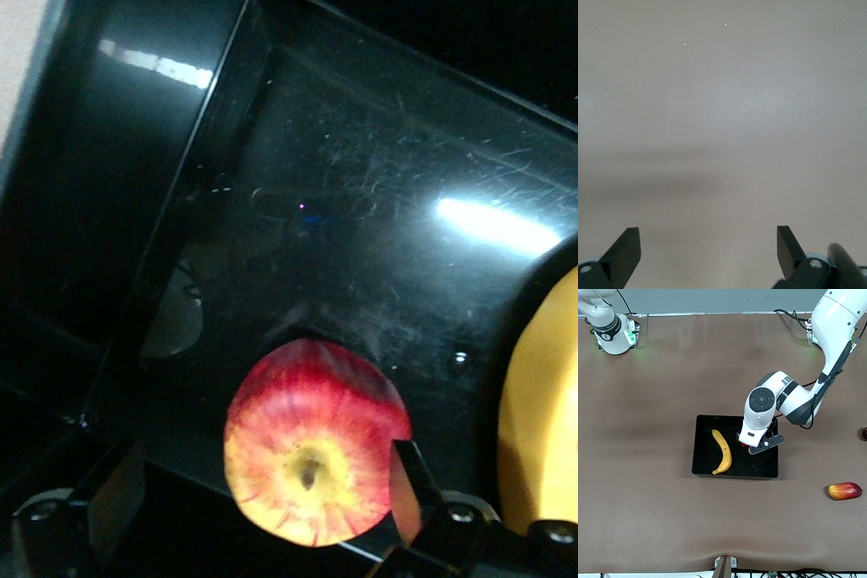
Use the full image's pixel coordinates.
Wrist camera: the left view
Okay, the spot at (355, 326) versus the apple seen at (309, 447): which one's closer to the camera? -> apple seen at (309, 447)
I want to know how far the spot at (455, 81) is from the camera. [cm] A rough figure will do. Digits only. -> 19
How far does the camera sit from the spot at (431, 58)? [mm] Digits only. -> 189
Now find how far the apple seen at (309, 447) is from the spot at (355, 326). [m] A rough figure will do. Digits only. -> 0.07
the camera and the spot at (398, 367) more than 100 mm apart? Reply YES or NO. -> YES.
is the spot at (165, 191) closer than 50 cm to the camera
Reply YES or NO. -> YES.
